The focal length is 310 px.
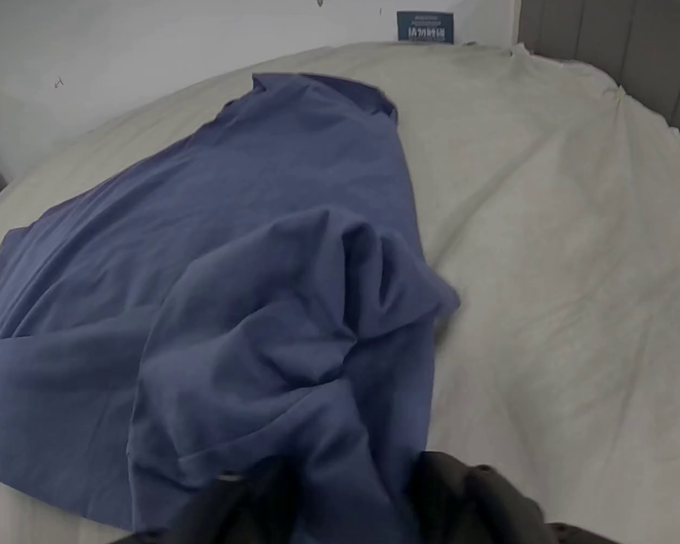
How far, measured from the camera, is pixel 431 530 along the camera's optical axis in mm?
75

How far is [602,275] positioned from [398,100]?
29.2 cm

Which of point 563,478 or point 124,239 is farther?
point 124,239

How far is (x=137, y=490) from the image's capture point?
3.88 inches

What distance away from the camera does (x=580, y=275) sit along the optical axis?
0.148 m

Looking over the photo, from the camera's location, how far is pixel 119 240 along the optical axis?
23.2cm

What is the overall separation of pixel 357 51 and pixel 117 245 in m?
0.716

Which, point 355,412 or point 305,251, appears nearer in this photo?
point 355,412

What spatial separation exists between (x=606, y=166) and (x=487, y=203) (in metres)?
0.160

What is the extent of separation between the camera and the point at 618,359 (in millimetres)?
113

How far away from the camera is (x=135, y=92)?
835 millimetres

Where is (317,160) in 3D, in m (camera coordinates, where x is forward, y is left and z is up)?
(0.231, 0.018, 0.086)

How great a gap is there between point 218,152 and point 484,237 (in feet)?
0.851

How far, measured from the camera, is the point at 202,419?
106mm

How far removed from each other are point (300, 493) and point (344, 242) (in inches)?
4.15

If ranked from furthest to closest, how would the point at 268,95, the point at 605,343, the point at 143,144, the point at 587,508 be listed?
the point at 143,144, the point at 268,95, the point at 605,343, the point at 587,508

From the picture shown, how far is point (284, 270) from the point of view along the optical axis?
0.453 ft

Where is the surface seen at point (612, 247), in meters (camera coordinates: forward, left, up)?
(0.157, -0.183, 0.025)

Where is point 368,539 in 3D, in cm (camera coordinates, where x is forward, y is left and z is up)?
(8.4, -0.9, -9.7)

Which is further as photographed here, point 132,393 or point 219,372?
point 132,393

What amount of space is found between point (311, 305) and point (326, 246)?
2.6cm

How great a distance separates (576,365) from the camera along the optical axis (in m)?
0.117

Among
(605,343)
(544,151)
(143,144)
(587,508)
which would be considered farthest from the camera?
(143,144)
